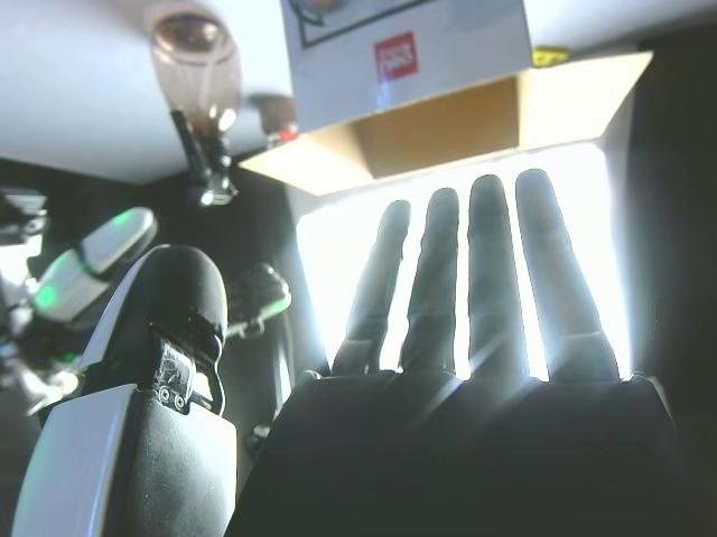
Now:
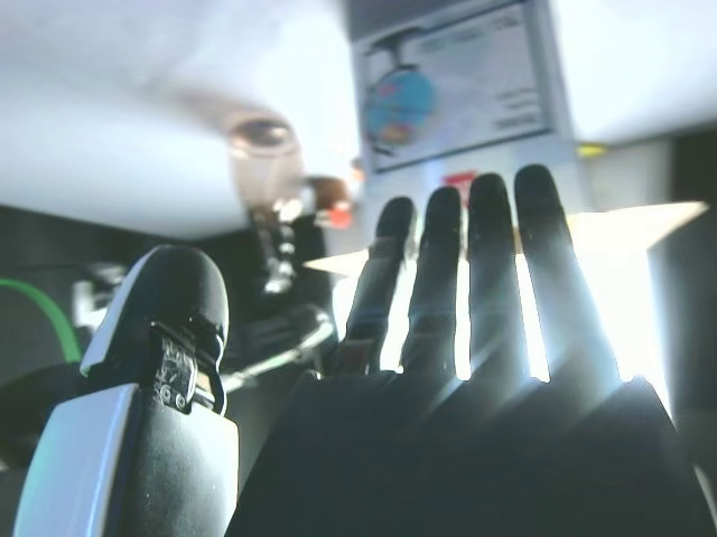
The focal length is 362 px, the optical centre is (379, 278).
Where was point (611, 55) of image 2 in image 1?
out of view
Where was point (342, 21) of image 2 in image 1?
out of view
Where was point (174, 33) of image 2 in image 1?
out of view
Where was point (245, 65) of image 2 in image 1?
out of view
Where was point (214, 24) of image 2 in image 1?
out of view
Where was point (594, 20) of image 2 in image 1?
out of view
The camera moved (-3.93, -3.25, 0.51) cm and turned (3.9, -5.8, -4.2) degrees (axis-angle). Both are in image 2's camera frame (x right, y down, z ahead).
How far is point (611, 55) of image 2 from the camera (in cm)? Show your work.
Match in image 1: out of view, so can't triangulate
Depth by eye ≈ 28.3 cm
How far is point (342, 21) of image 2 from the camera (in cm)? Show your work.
Match in image 1: out of view, so can't triangulate
Depth by eye ≈ 25.4 cm
